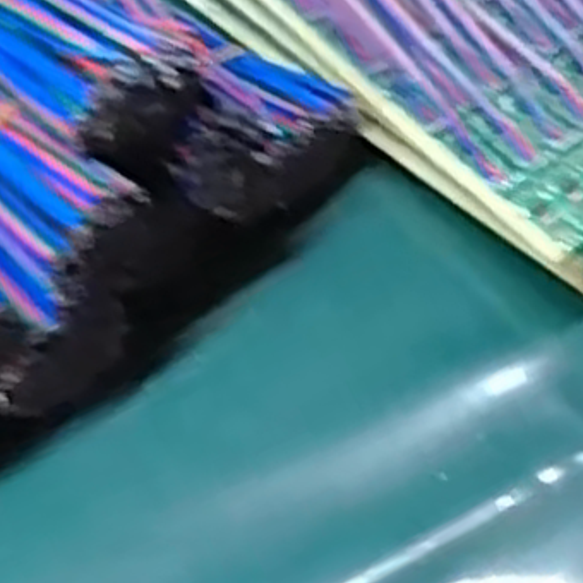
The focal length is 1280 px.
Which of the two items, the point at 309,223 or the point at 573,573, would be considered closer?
the point at 573,573

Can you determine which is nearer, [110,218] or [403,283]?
[110,218]

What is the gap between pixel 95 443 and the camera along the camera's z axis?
389 mm

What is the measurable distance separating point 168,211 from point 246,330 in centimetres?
4.6

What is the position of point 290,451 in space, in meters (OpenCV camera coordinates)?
(0.000, 0.046, 0.373)

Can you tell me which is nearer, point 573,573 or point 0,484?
point 573,573

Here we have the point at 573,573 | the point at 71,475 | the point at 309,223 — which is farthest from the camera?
the point at 309,223

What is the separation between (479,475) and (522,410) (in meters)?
0.023

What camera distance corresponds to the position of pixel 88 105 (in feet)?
1.160

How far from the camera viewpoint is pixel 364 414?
37.6 centimetres

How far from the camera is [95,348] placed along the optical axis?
38.4 cm

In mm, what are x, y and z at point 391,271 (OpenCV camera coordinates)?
(32, -6, 409)

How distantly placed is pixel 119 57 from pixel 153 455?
4.49 inches

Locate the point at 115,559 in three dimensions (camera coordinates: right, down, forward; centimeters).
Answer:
(-4.7, 7.3, 36.1)

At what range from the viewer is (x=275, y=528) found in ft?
1.183

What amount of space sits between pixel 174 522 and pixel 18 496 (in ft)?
0.158

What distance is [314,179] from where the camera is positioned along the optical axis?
1.416ft

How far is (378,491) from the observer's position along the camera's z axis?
36.2 centimetres

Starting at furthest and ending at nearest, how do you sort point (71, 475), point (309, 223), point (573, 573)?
point (309, 223) > point (71, 475) > point (573, 573)

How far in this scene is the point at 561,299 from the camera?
386mm

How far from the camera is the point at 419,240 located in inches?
16.34

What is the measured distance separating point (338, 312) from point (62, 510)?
100mm

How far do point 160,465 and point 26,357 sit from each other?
0.159 ft
